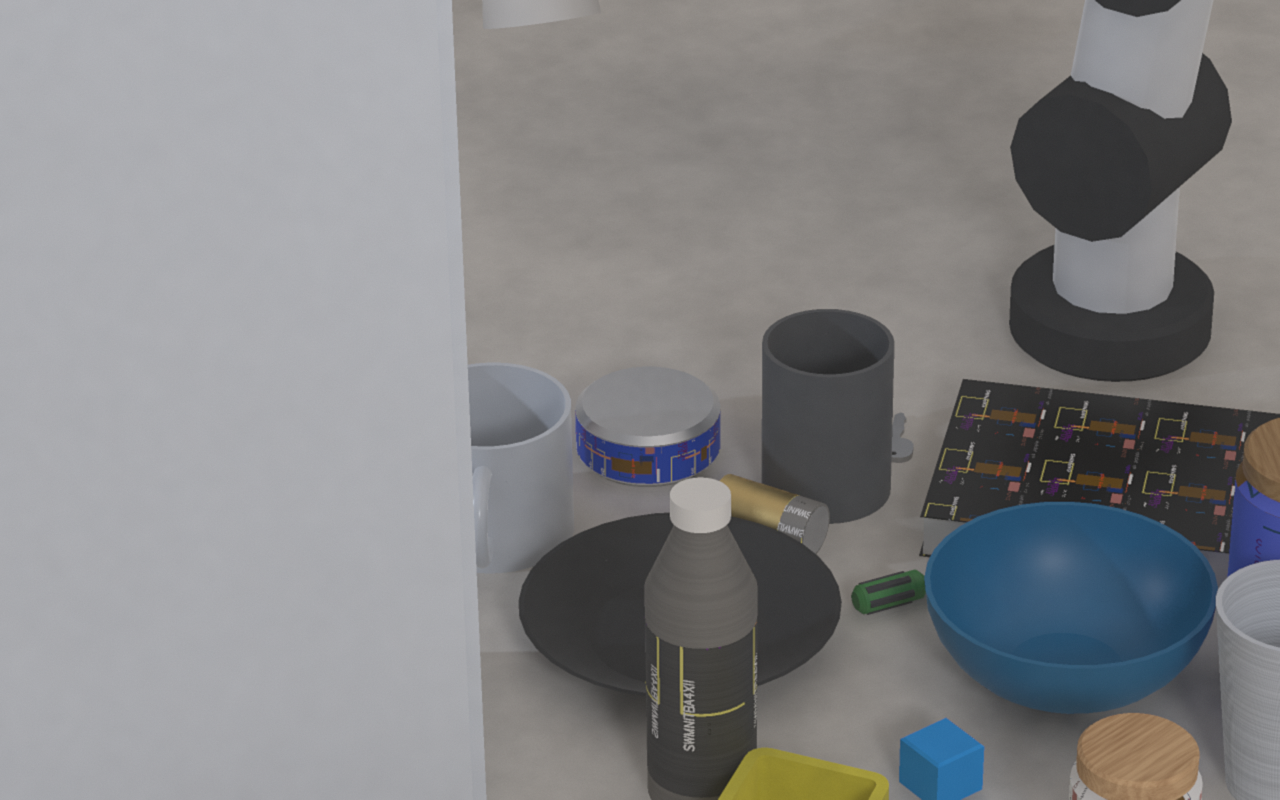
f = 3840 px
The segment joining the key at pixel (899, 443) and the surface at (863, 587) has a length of 0.17m.
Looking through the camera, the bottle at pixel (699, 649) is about 1.91m away.
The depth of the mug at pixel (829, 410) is 2.15m.
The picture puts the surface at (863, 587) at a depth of 2.11m.
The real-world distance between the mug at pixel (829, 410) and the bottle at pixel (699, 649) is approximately 0.28m.
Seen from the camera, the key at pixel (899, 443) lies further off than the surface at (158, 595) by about 0.40m.
